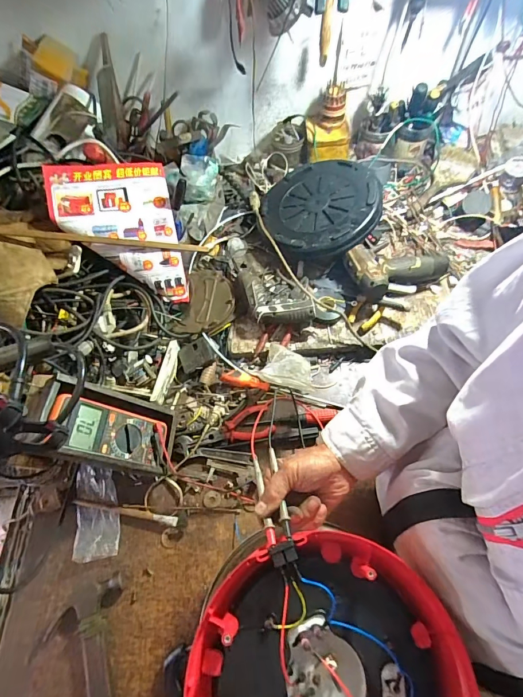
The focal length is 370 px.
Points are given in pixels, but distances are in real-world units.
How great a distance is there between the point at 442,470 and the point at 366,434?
0.09 metres

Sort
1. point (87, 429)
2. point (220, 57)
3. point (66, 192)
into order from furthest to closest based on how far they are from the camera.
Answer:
point (220, 57) → point (66, 192) → point (87, 429)

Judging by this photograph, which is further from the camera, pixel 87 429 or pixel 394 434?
pixel 87 429

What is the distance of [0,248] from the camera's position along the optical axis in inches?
23.27

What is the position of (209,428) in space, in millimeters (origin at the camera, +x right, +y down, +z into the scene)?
(-88, 136, 620)

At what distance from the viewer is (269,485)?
42.2 centimetres

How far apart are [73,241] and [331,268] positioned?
0.48 meters

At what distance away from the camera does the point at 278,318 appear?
661mm

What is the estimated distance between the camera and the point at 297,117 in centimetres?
83.7

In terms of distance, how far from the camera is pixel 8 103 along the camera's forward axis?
2.404ft

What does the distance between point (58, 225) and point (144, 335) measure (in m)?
0.24

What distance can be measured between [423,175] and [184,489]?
823mm

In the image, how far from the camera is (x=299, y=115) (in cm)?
83.8

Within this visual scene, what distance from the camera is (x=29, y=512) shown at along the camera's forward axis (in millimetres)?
567

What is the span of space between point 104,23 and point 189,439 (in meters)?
0.79

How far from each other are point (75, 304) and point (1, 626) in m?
0.48

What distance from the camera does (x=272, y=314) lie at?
0.66 meters

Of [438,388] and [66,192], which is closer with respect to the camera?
[438,388]

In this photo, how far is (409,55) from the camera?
72.7 cm

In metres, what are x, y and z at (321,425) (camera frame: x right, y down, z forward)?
(0.102, 0.131, 0.624)

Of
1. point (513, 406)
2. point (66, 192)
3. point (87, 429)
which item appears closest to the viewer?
point (513, 406)

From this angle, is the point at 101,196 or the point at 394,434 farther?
the point at 101,196

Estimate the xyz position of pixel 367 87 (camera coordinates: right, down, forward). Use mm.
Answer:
(234, -574, 807)
